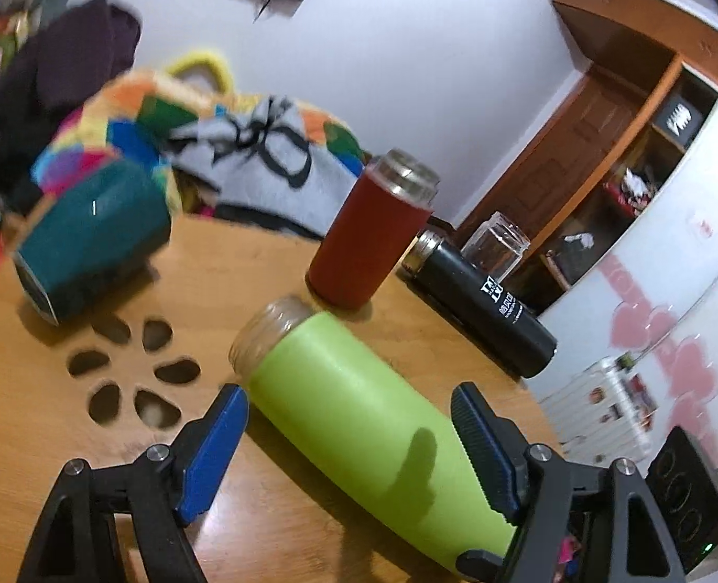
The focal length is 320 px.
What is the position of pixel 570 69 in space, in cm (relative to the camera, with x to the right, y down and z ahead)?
(167.4, -176.2, 165.9)

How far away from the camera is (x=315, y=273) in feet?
0.86

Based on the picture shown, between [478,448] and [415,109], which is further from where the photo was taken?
[415,109]

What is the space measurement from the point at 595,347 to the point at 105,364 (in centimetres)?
153.9

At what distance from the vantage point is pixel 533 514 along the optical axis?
0.165ft

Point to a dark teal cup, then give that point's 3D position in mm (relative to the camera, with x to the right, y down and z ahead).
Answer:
(89,243), at (-133, -26, 117)

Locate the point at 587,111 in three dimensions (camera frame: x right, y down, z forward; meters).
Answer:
(1.694, -1.345, 1.651)

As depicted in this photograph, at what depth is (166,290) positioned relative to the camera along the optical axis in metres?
0.19

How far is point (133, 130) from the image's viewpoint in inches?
17.44

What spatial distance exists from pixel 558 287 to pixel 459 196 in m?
1.23

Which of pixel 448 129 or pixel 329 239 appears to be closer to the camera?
pixel 329 239

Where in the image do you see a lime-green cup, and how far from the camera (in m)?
[367,426], 0.128 m

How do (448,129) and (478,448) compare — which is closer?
(478,448)

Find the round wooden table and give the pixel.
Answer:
(26, 426)

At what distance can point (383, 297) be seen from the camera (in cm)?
32.1

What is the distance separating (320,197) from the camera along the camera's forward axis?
19.37 inches

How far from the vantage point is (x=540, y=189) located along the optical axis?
2.01 metres

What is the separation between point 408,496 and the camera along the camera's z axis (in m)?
0.12

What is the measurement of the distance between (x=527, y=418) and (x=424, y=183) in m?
0.27
